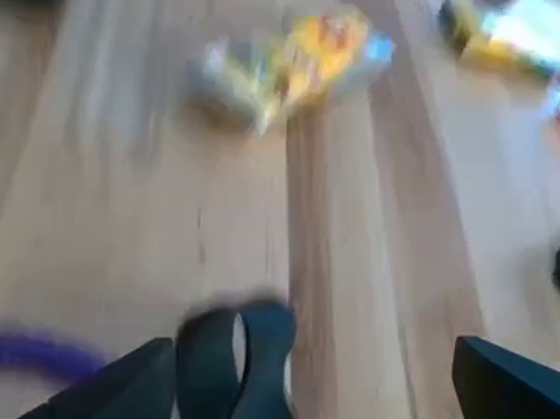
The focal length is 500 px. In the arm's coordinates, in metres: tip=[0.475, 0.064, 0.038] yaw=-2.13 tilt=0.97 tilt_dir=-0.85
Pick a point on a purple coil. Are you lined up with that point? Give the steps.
Purple coil: at (42, 354)
Spot straight below the gripper: (292, 380)
Gap right in the picture: about -0.058 m
Gap up in the picture: about 0.006 m
Picture right, in the arm's axes = (cos(yaw), sin(yaw)) = (cos(-2.13), sin(-2.13)) = (-0.531, -0.848)
Picture up, in the arm's axes = (-sin(yaw), cos(yaw)) = (0.848, -0.531)
Move = gap right * picture right + gap up * picture up = -0.058 * (-0.531, -0.848) + 0.006 * (0.848, -0.531) = (0.036, 0.046) m
Target = tip + move = (0.475, 0.064) + (0.036, 0.046) = (0.511, 0.110) m
Distance to move = sqrt(0.036^2 + 0.046^2) = 0.058 m
Lined up (within 0.02 m)? 0.058 >= 0.02, so no
